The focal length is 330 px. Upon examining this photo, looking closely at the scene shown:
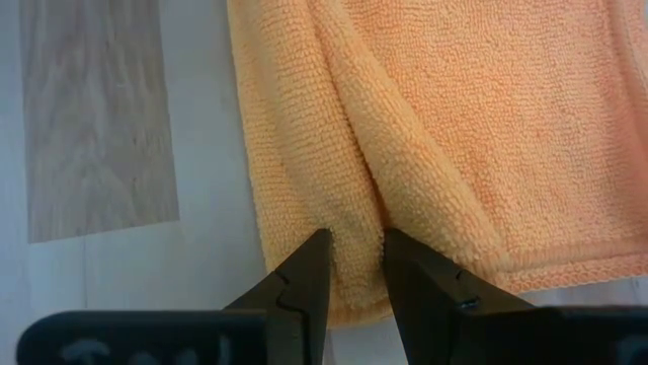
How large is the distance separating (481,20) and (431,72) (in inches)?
1.32

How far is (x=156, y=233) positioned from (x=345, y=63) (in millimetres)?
84

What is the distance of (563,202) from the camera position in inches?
4.76

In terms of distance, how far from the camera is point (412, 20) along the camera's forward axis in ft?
0.41

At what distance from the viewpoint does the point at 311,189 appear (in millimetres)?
104

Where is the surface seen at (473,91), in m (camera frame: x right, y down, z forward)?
(0.057, -0.035, 0.125)

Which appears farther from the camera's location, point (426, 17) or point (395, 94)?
point (426, 17)

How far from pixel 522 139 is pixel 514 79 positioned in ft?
0.08

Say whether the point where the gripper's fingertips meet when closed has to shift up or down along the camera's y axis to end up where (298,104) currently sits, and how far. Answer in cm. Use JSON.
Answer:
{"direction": "up", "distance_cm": 4.3}

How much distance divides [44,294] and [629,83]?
0.23 metres

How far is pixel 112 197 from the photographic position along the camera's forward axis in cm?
10.9

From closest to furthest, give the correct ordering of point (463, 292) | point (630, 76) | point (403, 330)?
point (463, 292) → point (403, 330) → point (630, 76)

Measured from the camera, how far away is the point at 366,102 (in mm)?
101

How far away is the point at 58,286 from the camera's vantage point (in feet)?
0.34

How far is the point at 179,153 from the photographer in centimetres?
11.5

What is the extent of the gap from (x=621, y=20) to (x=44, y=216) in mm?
230

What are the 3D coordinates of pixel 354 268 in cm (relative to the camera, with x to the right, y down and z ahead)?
(0.9, 2.6, 10.1)

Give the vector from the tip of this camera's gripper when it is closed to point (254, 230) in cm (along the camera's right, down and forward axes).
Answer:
(-3.5, -0.3, 0.4)

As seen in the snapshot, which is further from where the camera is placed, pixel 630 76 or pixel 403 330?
pixel 630 76

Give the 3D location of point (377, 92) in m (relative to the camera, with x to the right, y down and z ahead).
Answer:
(0.016, -0.028, 0.102)

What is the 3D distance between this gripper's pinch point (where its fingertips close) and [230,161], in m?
0.05

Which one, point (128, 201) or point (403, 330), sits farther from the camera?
point (128, 201)

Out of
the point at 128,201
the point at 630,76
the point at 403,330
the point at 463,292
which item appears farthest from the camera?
the point at 630,76

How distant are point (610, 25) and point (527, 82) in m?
0.05

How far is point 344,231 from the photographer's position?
10.1 centimetres

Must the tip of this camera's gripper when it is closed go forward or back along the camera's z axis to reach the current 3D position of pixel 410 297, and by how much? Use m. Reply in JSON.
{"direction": "back", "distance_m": 0.029}

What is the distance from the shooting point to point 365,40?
12.2 centimetres
